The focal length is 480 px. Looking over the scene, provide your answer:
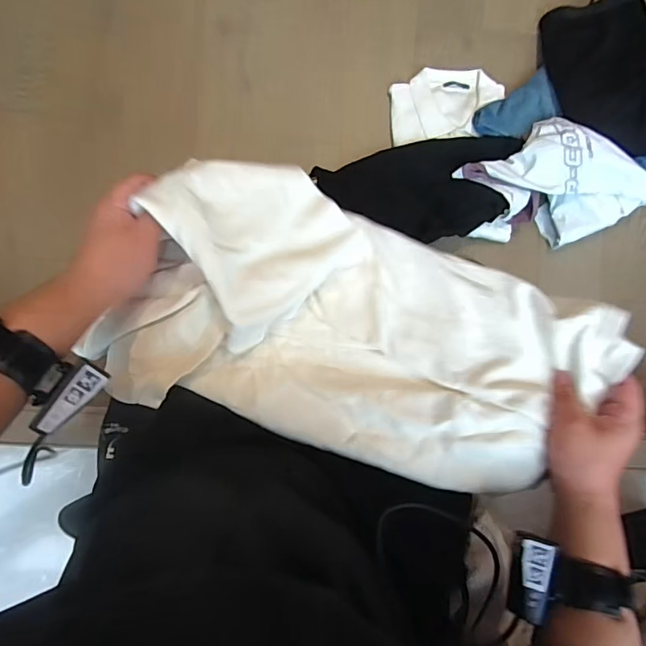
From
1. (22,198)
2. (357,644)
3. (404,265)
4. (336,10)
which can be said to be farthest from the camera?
(336,10)

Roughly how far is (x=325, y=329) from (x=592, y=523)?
0.308 m

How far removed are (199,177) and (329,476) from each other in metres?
0.330

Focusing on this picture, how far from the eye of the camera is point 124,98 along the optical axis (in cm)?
102.6

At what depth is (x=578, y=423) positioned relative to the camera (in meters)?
0.450

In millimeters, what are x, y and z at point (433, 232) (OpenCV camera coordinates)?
(245, -200, 1062)

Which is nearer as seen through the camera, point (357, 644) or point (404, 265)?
point (357, 644)

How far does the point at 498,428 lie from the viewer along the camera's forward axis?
47.3cm

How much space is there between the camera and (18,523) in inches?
24.84

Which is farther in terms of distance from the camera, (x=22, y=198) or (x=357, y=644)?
(x=22, y=198)

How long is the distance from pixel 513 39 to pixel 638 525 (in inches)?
41.86

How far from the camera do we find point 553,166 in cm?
102.0

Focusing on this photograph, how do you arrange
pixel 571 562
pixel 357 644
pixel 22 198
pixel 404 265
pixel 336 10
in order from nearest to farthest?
1. pixel 357 644
2. pixel 571 562
3. pixel 404 265
4. pixel 22 198
5. pixel 336 10

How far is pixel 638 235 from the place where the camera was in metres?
1.177

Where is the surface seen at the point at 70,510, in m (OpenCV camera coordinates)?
(-0.263, 0.195, 0.500)

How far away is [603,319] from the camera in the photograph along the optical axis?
47.4 centimetres

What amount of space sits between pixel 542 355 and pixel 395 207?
63.9cm

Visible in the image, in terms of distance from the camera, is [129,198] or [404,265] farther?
[404,265]

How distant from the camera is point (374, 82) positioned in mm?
1111

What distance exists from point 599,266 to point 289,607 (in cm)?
112.4

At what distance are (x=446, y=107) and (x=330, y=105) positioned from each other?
266 mm

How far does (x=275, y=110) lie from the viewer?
107.5 centimetres

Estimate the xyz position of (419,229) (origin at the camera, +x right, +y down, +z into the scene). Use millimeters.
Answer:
(213, -208, 1064)
